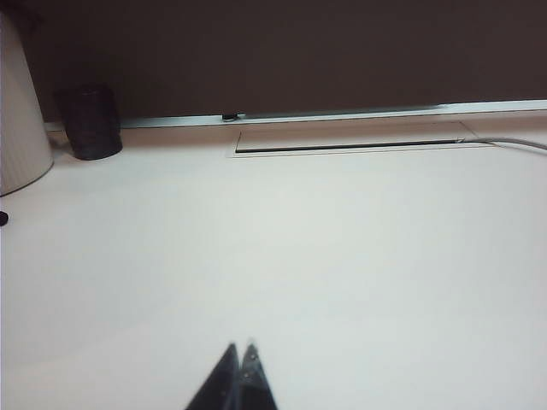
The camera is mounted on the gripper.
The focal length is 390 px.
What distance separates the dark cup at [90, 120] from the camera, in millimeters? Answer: It's 586 mm away.
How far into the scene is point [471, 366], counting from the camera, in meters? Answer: It's 0.260 m away.
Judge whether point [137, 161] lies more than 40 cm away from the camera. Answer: yep
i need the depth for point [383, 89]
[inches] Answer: Estimated at 26.6 in.
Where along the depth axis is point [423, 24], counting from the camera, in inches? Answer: Its depth is about 24.2 in.
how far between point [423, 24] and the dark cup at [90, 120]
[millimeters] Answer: It comes to 536 mm.
